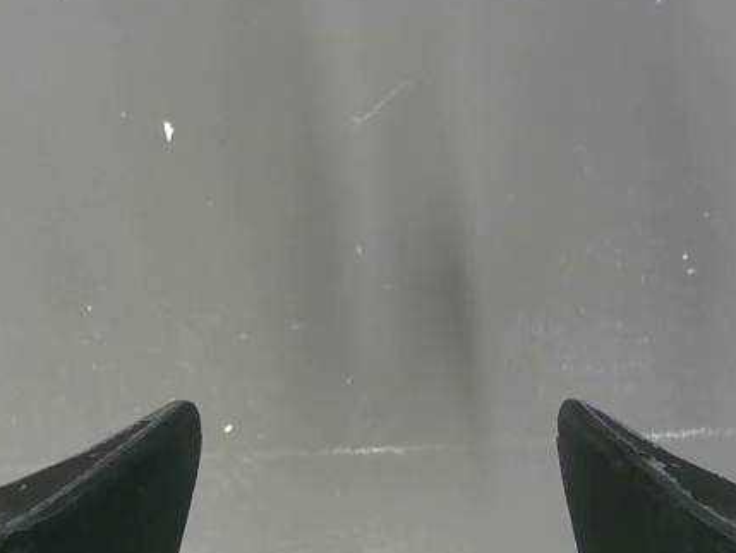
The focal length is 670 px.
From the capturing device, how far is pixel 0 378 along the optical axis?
0.25m

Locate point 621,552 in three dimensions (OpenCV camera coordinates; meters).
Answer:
(0.041, 0.045, 0.105)

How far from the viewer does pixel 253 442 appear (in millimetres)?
242

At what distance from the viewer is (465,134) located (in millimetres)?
226

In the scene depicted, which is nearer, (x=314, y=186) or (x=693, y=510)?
(x=693, y=510)

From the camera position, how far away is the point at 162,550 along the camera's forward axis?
12.1 cm

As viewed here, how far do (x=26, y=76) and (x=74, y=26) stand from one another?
25 mm

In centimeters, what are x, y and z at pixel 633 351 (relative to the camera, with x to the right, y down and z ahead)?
(9.0, 2.5, 22.3)

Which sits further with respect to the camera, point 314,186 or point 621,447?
point 314,186

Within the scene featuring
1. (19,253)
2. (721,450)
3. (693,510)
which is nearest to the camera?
(693,510)

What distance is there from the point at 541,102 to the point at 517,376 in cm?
9.2

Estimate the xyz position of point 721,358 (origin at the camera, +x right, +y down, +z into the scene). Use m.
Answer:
(0.119, 0.027, 0.220)

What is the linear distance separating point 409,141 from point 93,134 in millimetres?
111

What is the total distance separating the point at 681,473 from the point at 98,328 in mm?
208

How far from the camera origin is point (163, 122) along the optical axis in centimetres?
23.9

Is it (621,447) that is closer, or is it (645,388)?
(621,447)

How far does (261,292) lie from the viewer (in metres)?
0.24

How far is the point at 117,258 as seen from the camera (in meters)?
0.24

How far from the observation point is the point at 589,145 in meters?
0.22

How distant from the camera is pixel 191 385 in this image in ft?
0.80

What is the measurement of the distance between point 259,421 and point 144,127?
0.11 meters

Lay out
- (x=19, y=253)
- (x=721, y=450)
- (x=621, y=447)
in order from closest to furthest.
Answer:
(x=621, y=447)
(x=721, y=450)
(x=19, y=253)

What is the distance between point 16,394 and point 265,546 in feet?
0.36
